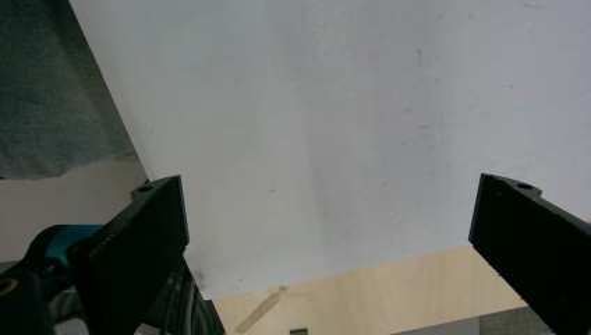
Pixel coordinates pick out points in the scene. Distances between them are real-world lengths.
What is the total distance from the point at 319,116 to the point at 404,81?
71 millimetres

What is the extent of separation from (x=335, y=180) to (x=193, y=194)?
12.4 cm

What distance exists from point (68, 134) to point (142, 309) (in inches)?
12.95

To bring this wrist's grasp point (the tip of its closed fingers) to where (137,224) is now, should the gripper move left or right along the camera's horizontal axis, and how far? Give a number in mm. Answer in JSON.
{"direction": "left", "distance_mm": 46}

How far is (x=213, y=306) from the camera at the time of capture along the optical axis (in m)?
0.340

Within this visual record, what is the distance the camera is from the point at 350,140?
9.85 inches

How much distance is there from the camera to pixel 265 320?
13.29 inches

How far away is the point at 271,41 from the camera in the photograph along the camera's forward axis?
223 mm

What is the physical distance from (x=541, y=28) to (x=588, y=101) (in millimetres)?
77

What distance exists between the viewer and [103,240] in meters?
0.061

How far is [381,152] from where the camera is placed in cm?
25.5

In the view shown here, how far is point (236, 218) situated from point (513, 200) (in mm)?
224

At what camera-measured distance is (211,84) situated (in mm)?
231

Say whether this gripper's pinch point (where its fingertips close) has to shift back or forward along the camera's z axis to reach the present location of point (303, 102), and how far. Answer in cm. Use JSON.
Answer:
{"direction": "forward", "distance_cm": 12.6}

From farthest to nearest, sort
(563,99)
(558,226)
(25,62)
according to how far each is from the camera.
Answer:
(25,62) > (563,99) > (558,226)

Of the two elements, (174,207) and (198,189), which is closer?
(174,207)

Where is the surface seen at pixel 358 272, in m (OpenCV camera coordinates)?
(0.067, 0.111, 0.318)

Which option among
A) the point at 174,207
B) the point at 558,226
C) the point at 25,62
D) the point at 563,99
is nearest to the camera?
the point at 558,226

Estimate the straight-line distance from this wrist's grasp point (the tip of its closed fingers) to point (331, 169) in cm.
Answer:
14.8

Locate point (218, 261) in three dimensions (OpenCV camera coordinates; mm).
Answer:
(-73, 90, 286)

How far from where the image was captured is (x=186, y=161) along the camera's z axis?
25.1cm

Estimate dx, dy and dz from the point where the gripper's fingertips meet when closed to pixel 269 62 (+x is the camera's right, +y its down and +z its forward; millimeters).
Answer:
(-28, -85, 115)

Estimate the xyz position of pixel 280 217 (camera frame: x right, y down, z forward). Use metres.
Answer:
(-0.013, 0.045, 0.272)

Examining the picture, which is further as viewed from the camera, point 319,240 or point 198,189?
point 319,240

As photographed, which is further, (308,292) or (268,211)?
(308,292)

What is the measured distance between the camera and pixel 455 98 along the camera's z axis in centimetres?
24.2

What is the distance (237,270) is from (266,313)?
0.080 meters
